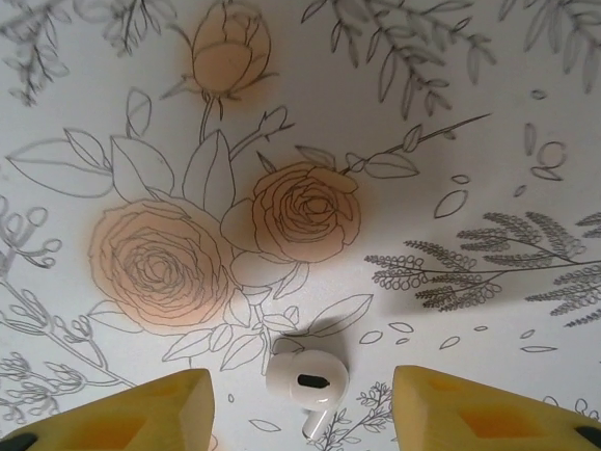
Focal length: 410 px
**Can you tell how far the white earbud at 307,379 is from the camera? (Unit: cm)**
10.4 centimeters

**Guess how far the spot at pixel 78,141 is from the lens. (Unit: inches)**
3.7 inches

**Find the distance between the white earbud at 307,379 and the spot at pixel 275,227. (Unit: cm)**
4.0 centimeters

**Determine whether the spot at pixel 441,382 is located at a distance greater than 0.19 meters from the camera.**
nope

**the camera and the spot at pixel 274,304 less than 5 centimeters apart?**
nope

